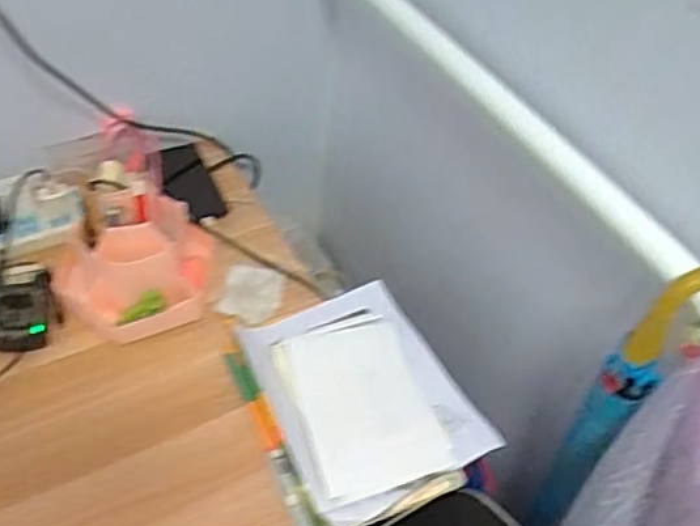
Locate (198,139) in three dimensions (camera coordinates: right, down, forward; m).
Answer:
(-0.221, -0.180, 1.084)

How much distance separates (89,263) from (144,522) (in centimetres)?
28.9

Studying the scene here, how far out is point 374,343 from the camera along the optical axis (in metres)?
0.877

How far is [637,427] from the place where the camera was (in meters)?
0.708

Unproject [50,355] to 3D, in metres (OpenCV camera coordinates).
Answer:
(-0.350, 0.108, 0.860)

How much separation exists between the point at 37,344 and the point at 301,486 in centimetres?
35.2

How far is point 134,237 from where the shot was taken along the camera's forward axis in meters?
0.835

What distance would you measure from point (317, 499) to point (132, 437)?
0.696ft

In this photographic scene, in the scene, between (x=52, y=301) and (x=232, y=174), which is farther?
(x=232, y=174)

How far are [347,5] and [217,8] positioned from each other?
174 millimetres

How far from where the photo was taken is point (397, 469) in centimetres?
78.1

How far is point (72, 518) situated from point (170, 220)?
1.111ft

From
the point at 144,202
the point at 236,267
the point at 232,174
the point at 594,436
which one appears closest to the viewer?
the point at 594,436

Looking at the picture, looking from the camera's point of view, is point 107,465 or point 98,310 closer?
point 107,465

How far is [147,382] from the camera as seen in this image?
846mm

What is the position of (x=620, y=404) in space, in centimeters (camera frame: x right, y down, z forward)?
(25.9, 13.6, 73.2)

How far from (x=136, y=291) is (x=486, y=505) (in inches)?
19.72

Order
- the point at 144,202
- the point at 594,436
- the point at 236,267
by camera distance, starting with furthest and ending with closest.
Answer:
the point at 236,267 > the point at 144,202 > the point at 594,436

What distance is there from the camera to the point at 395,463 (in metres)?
0.785

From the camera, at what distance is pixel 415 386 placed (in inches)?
33.33

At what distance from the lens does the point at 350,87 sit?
1155 millimetres

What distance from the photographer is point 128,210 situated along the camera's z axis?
84.7 cm
